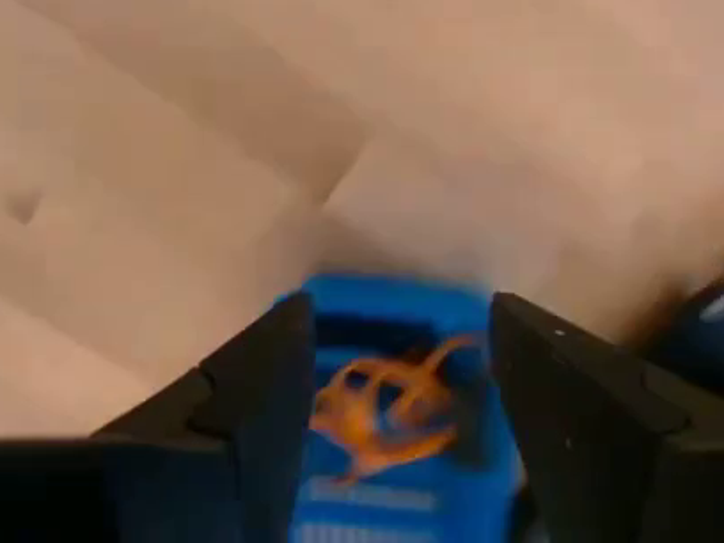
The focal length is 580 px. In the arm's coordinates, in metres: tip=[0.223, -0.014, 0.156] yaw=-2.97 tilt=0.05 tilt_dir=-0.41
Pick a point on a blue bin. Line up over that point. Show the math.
Blue bin: pixel (371, 499)
Spot straight below the gripper: (395, 143)
Gap right in the picture ≈ -0.008 m
Gap up in the picture ≈ -0.199 m
Picture right, in the arm's axes = (cos(yaw), sin(yaw)) = (cos(-2.97), sin(-2.97)) = (-0.985, -0.171)
Picture up, in the arm's axes = (-sin(yaw), cos(yaw)) = (0.171, -0.985)
Move = gap right * picture right + gap up * picture up = -0.008 * (-0.985, -0.171) + (-0.199) * (0.171, -0.985) = (-0.026, 0.197) m
Target = tip + move = (0.223, -0.014) + (-0.026, 0.197) = (0.197, 0.183) m
Distance to move = sqrt((-0.026)^2 + 0.197^2) = 0.199 m
Lined up to begin with (within 0.02 m)? 0.199 >= 0.02, so no
